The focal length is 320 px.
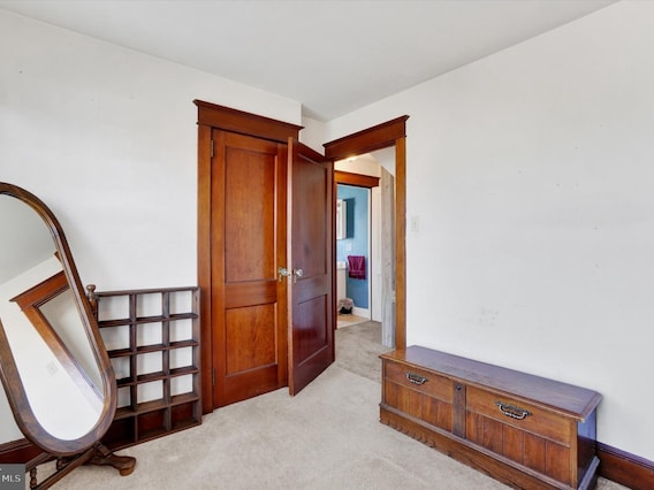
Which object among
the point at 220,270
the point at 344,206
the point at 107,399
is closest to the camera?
the point at 107,399

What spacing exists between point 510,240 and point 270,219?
1.77 metres

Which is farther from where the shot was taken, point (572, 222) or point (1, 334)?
point (572, 222)

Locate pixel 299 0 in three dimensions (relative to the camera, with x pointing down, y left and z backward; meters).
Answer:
(-1.26, 0.14, -1.66)

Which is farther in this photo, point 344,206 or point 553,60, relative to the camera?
point 344,206

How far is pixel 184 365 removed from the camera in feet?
7.43

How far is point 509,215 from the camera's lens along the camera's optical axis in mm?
2126

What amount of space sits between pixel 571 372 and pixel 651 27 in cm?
183

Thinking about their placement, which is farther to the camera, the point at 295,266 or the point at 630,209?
the point at 295,266

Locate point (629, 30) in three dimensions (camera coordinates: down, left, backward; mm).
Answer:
(-1106, -1552, -1730)

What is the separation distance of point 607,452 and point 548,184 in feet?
4.83

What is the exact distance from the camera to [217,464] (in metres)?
1.77

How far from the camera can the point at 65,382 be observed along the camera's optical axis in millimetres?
1613

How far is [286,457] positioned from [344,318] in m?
3.60

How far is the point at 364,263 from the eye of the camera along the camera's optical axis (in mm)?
5412

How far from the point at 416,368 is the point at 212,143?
6.99ft

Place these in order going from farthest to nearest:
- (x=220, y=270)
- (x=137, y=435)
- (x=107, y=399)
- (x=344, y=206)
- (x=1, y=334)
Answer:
(x=344, y=206) > (x=220, y=270) > (x=137, y=435) > (x=107, y=399) > (x=1, y=334)

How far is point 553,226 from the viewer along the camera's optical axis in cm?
196

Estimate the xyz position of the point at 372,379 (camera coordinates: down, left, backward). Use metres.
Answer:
(1.22, -0.41, -2.97)

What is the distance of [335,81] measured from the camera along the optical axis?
2.53 meters

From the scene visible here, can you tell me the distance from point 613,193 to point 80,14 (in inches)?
120

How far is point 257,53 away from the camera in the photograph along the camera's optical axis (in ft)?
7.00

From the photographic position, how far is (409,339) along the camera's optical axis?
2.63 m
